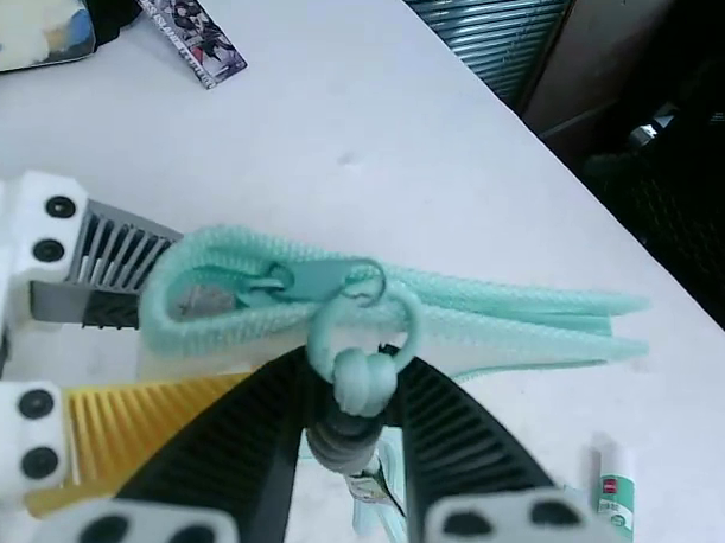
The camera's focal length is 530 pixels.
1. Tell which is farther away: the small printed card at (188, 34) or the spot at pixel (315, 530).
the small printed card at (188, 34)
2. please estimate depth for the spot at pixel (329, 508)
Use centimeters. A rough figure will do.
approximately 32 centimeters
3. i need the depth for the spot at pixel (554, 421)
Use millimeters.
approximately 372 millimeters
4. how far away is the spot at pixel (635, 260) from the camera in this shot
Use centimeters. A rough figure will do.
approximately 48 centimeters
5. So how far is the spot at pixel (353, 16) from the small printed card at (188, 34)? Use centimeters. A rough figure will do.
approximately 19 centimeters
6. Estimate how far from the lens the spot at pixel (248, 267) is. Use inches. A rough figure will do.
approximately 5 inches
